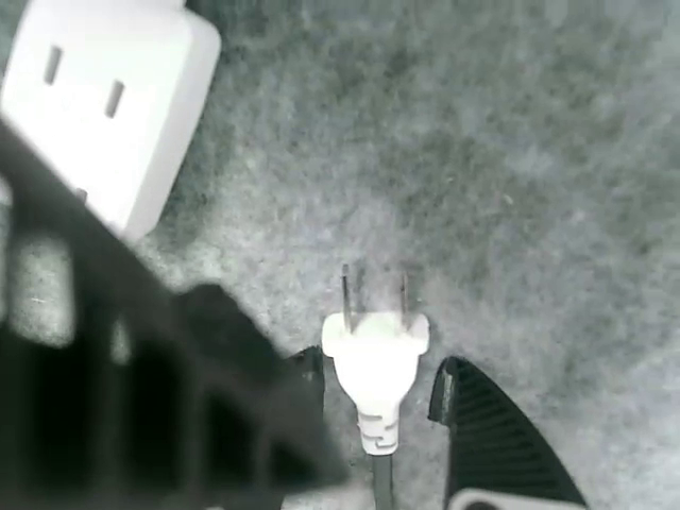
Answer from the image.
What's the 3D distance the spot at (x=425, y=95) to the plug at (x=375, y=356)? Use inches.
2.4 inches

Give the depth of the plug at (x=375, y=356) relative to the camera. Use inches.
4.6 inches

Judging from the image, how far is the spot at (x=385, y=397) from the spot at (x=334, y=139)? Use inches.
2.5 inches

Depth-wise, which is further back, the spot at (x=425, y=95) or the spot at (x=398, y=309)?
the spot at (x=398, y=309)

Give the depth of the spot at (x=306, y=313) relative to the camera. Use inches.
5.0 inches

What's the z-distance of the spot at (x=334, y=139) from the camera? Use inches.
4.1 inches

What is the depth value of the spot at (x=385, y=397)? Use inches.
4.7 inches

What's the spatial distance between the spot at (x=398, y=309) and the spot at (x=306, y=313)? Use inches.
0.9 inches

